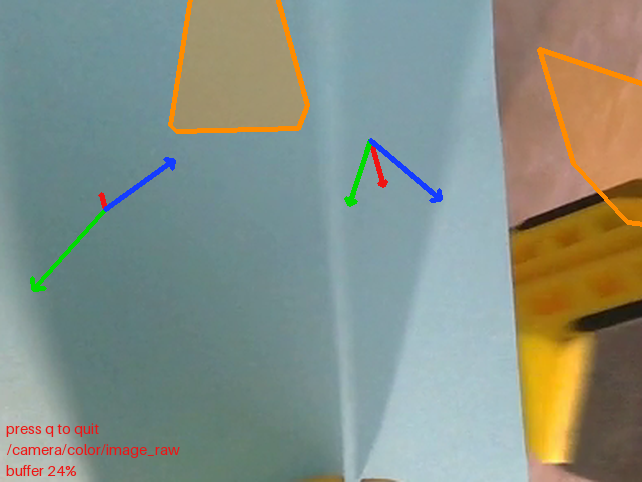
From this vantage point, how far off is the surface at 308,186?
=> 3.5 in
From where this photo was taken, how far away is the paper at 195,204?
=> 3.4 in
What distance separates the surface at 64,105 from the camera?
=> 3.2 in
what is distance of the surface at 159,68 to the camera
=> 3.3 in
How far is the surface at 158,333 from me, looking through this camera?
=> 3.5 in
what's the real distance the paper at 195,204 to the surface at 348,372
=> 1.3 in
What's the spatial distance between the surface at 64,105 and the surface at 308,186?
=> 1.3 in
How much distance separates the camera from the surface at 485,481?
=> 4.4 in
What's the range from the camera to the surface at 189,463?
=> 3.6 in
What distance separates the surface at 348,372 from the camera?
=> 3.8 in
